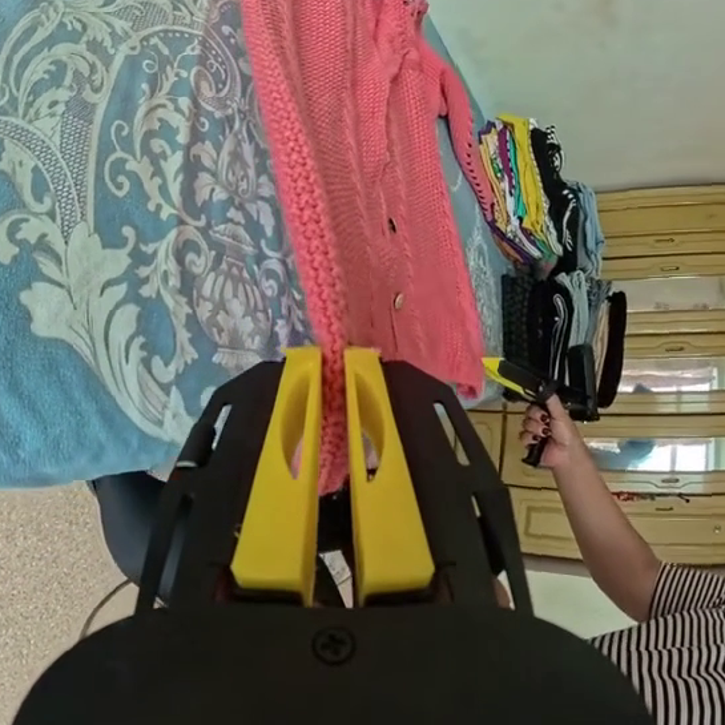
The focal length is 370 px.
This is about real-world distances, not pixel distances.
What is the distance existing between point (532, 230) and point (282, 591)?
1.043 metres

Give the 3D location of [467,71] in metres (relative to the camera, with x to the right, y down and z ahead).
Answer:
(0.311, -0.813, 0.847)

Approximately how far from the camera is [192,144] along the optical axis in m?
0.213

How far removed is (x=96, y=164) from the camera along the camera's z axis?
0.165 m

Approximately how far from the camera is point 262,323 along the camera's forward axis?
259 mm

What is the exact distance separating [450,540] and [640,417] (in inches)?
66.00

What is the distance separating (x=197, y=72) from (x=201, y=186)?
0.098m

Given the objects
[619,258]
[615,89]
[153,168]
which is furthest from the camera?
[619,258]

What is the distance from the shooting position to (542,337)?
1020 millimetres

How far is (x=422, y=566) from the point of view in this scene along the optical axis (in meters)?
0.064

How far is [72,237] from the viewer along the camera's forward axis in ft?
0.509

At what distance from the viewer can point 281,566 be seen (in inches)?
2.47

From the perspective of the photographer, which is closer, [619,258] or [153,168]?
[153,168]

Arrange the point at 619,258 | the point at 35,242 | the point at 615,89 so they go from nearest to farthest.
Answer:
1. the point at 35,242
2. the point at 615,89
3. the point at 619,258

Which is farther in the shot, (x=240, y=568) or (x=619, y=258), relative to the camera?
(x=619, y=258)

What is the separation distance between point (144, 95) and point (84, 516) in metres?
0.727

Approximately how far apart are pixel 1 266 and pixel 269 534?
0.181 metres

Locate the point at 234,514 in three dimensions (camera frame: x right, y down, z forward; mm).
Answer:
(-26, 31, 70)

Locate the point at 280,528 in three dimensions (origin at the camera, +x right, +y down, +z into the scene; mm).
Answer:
(-16, 33, 69)

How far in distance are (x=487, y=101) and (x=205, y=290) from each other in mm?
1176

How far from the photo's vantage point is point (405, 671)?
0.143 feet

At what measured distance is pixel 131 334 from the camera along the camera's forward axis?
183 mm
